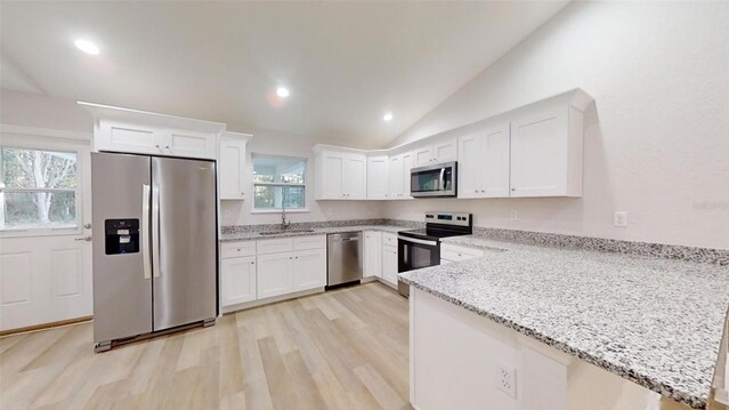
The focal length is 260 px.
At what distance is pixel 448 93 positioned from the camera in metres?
3.46

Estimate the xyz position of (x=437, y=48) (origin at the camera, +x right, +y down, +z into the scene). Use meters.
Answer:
(0.76, -1.64, 2.68)

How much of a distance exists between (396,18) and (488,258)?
7.20ft

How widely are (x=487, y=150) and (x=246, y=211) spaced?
3.27 meters

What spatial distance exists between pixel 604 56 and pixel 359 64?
2.17 m

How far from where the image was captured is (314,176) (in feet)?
14.0

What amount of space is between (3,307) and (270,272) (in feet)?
8.15

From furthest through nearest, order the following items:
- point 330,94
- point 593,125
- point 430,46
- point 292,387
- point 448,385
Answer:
point 330,94 > point 430,46 > point 593,125 > point 292,387 > point 448,385

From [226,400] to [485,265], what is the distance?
195cm

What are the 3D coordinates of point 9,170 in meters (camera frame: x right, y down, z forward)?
(-3.58, -0.35, 2.58)

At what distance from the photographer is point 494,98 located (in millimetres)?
2971

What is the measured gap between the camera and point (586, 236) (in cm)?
224

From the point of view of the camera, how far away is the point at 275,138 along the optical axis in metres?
3.92

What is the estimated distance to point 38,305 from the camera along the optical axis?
2645mm

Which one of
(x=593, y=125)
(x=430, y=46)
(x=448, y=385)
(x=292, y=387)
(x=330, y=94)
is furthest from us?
(x=330, y=94)

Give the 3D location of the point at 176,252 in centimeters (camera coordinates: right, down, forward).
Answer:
(-191, 48, 258)

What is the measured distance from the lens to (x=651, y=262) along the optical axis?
1.72 metres

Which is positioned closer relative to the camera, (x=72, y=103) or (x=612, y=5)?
(x=612, y=5)

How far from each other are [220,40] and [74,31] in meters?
1.04

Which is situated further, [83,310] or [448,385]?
[83,310]

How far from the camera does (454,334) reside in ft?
3.99

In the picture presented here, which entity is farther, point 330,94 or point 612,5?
point 330,94

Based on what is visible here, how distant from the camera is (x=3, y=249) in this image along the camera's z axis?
2533 mm
